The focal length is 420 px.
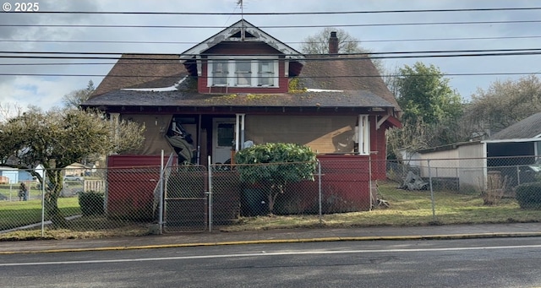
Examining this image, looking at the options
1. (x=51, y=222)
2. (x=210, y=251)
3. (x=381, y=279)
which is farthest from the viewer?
(x=51, y=222)

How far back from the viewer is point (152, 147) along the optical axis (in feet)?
52.3

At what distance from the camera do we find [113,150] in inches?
547

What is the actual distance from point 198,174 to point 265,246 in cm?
439

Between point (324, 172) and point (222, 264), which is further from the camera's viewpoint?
point (324, 172)

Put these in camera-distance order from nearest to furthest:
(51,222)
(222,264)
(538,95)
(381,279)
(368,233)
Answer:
(381,279) → (222,264) → (368,233) → (51,222) → (538,95)

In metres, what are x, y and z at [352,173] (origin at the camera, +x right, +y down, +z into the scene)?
(2.84, 1.02, 14.55)

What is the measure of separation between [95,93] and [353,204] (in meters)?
11.4

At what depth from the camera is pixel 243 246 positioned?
9.45 metres

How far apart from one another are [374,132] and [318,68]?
17.9 feet

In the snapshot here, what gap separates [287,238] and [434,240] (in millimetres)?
3396

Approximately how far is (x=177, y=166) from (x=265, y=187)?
2926 mm

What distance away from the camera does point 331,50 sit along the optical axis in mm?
23391

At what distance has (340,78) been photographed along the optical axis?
20.7 metres

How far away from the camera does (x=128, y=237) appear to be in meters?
11.0

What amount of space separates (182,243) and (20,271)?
3.37 meters

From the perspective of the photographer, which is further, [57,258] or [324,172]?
[324,172]

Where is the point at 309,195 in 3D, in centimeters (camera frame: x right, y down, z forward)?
(133, 175, 1434)

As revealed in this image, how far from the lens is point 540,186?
13.7m

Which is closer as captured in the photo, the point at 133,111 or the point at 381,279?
the point at 381,279

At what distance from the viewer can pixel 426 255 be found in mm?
7793

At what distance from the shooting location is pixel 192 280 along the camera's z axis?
6262 mm

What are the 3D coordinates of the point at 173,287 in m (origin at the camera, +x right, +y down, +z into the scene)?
(-1.35, 2.01, 5.91)
